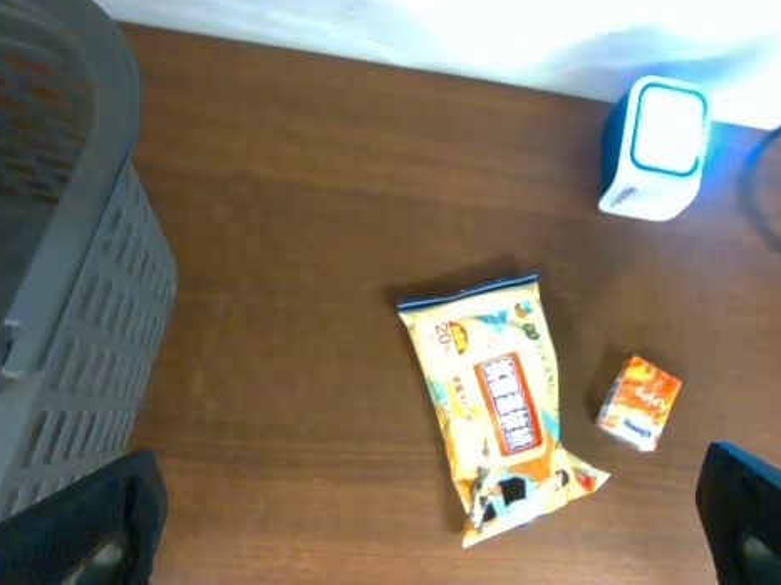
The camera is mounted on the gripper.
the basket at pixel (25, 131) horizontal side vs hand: left
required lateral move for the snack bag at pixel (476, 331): right
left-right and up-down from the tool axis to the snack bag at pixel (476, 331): 0.036 m right, 0.185 m down
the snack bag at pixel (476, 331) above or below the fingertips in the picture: above
